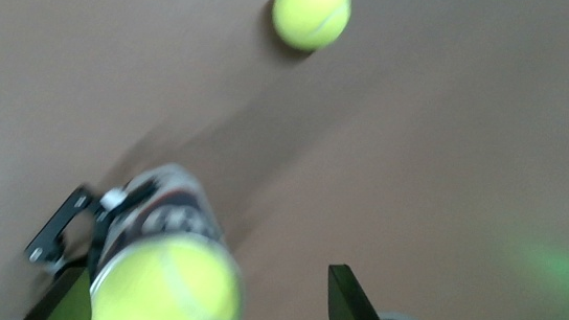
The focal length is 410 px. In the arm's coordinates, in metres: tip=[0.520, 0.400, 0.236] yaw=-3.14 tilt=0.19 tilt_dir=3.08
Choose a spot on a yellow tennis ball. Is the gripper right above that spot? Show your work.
Yellow tennis ball: at (165, 297)
Where the gripper would land: (177, 156)
Offset right in the picture ≈ -0.018 m
Offset up in the picture ≈ -0.029 m
Picture right, in the arm's axes = (cos(yaw), sin(yaw)) = (cos(-3.14), sin(-3.14)) = (-1.000, -0.002)
Picture up, in the arm's axes = (-sin(yaw), cos(yaw)) = (0.002, -1.000)
Move = offset right * picture right + offset up * picture up = -0.018 * (-1.000, -0.002) + (-0.029) * (0.002, -1.000) = (0.018, 0.029) m
Target = tip + move = (0.520, 0.400) + (0.018, 0.029) = (0.538, 0.429) m
Distance to move = sqrt(0.018^2 + 0.029^2) = 0.034 m
Lined up (within 0.02 m)? 0.034 >= 0.02, so no
